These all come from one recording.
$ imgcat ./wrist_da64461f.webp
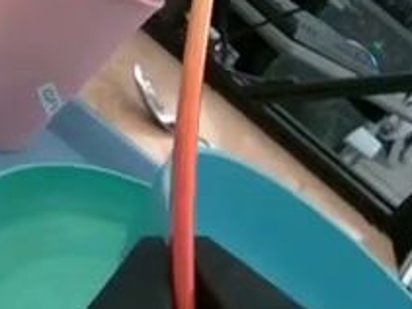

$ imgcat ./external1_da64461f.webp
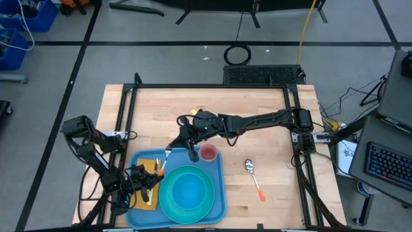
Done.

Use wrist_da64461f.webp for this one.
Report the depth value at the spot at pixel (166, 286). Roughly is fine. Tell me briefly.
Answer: Its depth is about 9 centimetres.
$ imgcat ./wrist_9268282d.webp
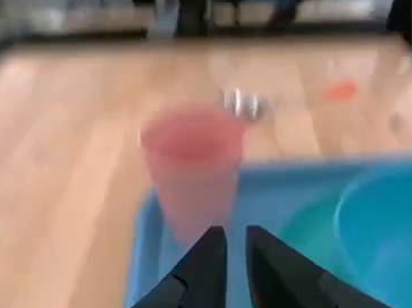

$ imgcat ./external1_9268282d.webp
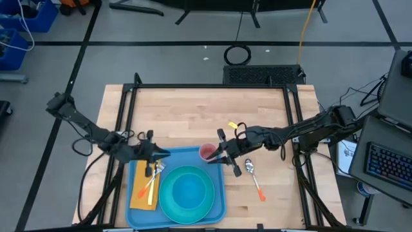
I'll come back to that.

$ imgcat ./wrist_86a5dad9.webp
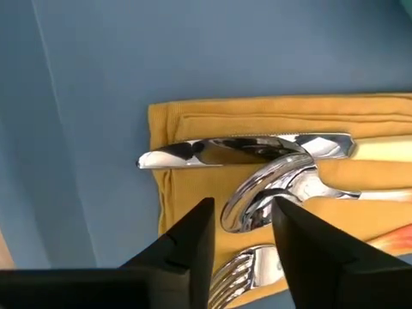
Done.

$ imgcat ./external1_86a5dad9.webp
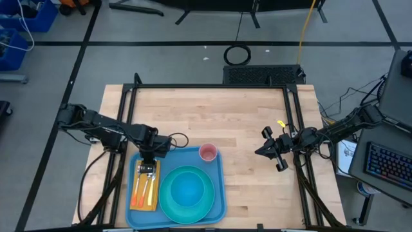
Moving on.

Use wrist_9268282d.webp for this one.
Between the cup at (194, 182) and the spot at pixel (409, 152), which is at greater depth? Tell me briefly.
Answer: It's the spot at pixel (409, 152).
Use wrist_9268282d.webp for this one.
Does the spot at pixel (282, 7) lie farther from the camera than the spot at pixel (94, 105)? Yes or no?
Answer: yes
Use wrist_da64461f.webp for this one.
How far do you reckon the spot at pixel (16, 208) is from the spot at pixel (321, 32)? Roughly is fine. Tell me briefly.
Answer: The distance is about 89 centimetres.
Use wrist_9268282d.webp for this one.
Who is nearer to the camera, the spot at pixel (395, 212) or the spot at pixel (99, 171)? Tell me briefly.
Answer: It's the spot at pixel (395, 212).
